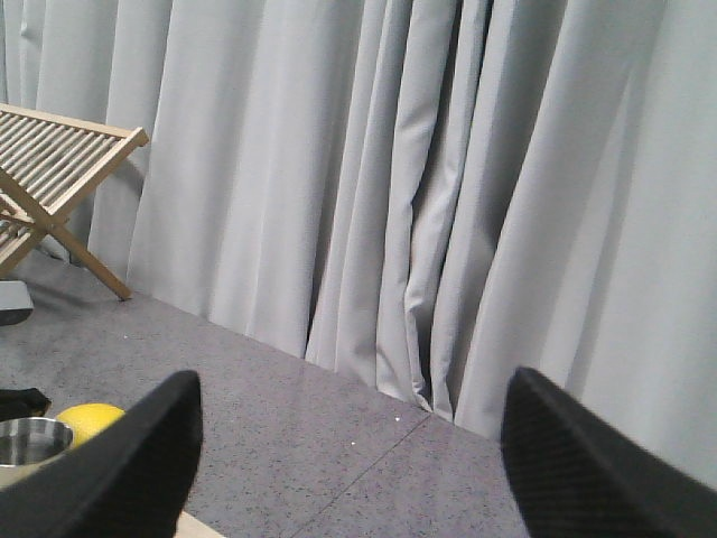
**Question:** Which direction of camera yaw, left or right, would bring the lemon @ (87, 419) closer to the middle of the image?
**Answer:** left

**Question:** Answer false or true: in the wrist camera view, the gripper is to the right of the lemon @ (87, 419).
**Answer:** true

